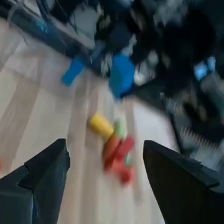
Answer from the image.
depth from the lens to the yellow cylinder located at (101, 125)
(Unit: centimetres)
About 48.3 cm from the camera.

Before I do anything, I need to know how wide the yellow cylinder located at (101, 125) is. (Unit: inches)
1.7 in

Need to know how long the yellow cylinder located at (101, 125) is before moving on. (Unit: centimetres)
Looks like 6.5 cm.

